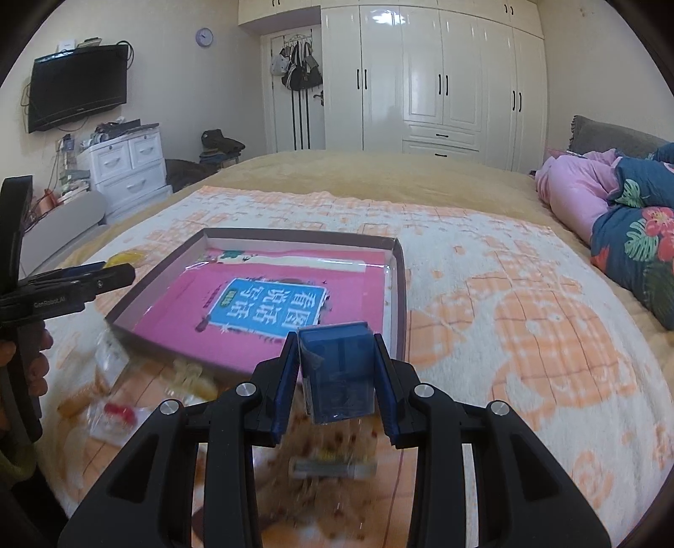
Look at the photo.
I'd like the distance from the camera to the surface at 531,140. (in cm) roughly 178 cm
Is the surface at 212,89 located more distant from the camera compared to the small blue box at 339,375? yep
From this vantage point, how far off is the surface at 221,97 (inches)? roughly 80 in
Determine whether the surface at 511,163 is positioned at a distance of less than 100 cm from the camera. nope
